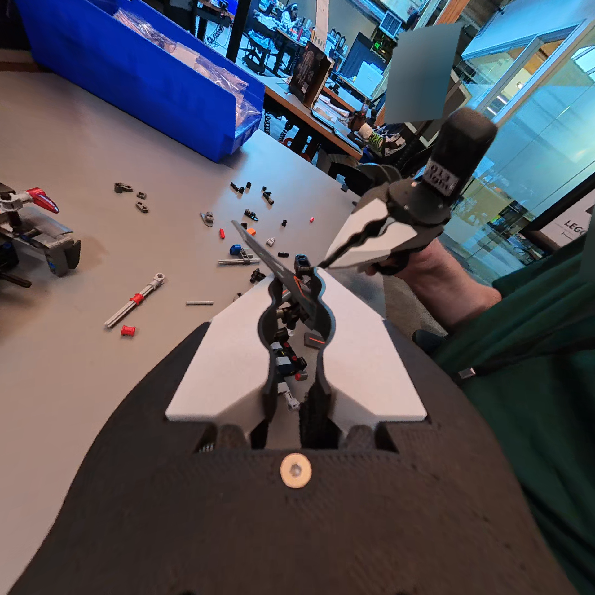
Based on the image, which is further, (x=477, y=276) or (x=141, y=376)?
(x=477, y=276)

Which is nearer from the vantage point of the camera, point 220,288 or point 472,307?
point 220,288

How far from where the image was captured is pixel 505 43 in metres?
3.967

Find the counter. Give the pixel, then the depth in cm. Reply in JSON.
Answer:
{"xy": [96, 370], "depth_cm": 16.4}

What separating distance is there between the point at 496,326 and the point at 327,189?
0.449 metres

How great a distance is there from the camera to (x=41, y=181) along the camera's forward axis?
0.765 feet

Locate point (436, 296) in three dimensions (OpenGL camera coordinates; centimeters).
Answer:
(21.5, 0.1, -38.7)

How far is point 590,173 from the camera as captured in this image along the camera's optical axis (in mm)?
3059

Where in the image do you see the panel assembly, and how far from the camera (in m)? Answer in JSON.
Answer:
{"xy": [291, 289], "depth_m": 0.126}

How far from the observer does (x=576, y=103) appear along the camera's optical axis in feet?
10.001

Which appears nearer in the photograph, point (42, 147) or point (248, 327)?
point (248, 327)

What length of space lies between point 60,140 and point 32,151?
4.0 centimetres

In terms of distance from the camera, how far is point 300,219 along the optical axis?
17.17 inches

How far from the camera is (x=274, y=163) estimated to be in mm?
538

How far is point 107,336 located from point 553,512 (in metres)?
0.339

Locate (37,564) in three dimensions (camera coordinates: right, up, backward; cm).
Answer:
(-4.3, -4.4, -4.1)

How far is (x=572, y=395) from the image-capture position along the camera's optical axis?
20.0 centimetres

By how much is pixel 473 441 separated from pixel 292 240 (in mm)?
348

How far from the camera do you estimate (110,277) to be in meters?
0.208
